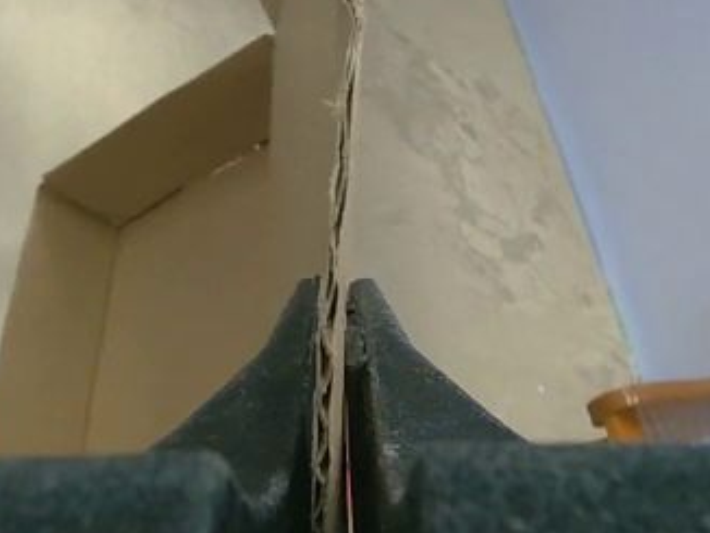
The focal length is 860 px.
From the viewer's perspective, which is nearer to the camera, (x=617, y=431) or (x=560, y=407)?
(x=617, y=431)

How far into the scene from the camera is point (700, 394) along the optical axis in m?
0.472

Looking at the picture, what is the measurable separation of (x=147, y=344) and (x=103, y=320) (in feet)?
0.151

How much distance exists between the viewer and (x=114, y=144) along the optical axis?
1.516 feet

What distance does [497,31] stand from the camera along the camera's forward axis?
0.872 metres

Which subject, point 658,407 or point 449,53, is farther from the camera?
point 449,53

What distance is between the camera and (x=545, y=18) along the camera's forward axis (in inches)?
34.13

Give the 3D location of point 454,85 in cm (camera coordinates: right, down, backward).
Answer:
(9.3, -17.1, -80.0)

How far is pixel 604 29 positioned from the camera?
2.587ft

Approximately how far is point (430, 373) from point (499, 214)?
0.649 meters

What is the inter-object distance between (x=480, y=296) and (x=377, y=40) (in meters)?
0.271

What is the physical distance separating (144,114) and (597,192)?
47.6cm

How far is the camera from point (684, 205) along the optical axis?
0.692m

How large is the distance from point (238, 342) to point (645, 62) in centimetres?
50.7

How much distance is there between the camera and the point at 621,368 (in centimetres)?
70.4

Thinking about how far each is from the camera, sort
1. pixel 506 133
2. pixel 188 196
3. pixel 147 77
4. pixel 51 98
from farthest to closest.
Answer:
1. pixel 506 133
2. pixel 147 77
3. pixel 51 98
4. pixel 188 196

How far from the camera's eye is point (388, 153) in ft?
2.364

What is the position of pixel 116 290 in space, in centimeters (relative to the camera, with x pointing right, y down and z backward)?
(-13.6, 1.3, -48.7)

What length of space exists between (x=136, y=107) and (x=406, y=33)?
295mm

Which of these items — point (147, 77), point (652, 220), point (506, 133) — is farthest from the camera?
point (506, 133)

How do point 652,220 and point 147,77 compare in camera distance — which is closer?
point 147,77

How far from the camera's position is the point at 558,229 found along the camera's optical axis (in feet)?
2.484

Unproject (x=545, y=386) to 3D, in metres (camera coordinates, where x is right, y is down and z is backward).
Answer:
(0.145, 0.090, -0.662)
